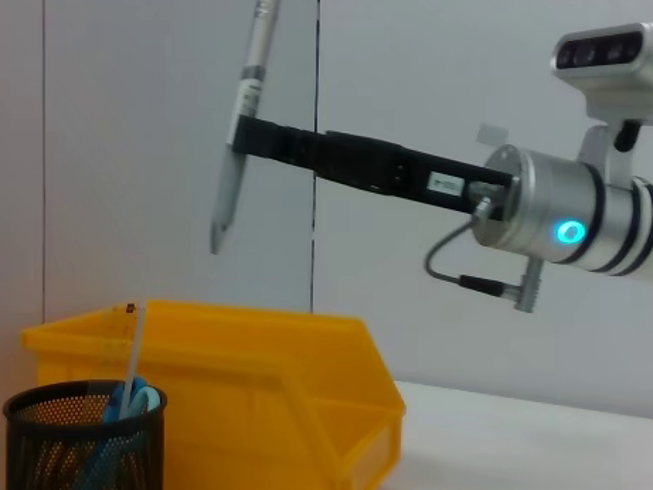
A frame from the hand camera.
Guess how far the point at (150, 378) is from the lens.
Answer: around 52.4 cm
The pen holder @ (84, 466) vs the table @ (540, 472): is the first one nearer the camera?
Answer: yes
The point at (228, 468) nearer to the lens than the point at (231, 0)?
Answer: yes
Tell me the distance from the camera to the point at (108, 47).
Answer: around 64.9 cm
